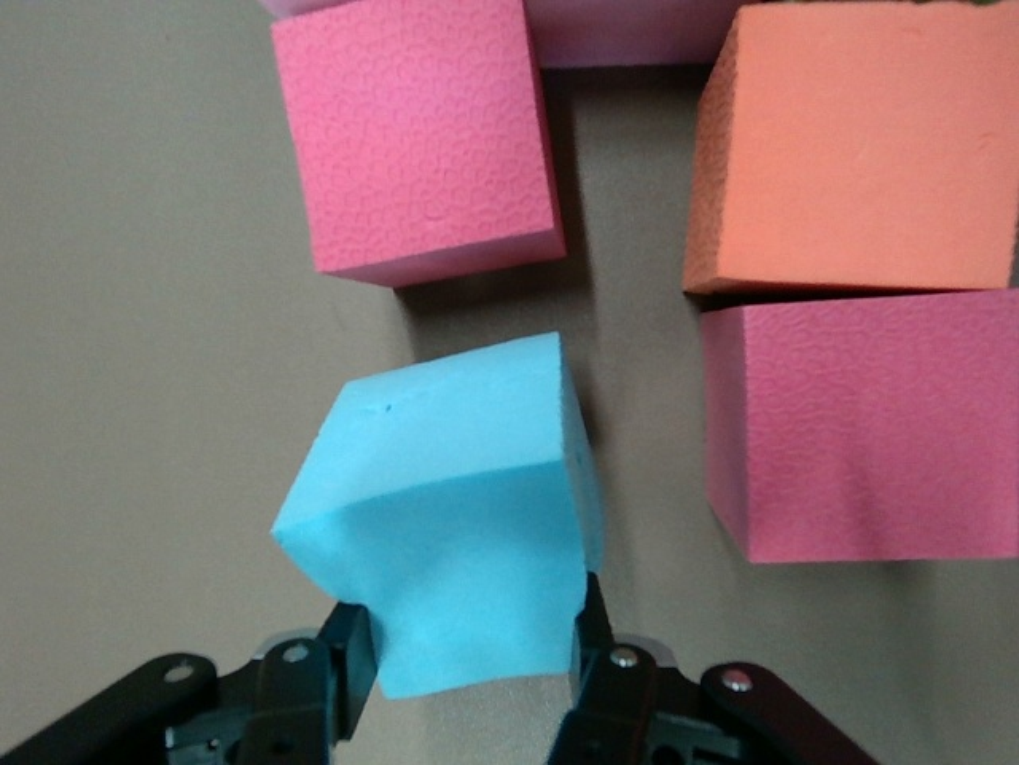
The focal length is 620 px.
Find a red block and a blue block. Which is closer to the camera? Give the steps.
Red block: at (416, 134), depth ~ 14.3 cm
Blue block: at (464, 510), depth ~ 11.9 cm
Compare the depths: 11.9 < 14.3
Answer: blue block
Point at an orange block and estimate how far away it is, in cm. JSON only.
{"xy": [860, 152], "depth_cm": 13.3}
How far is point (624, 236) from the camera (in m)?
0.197
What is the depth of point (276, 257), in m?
0.212
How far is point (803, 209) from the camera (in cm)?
13.5
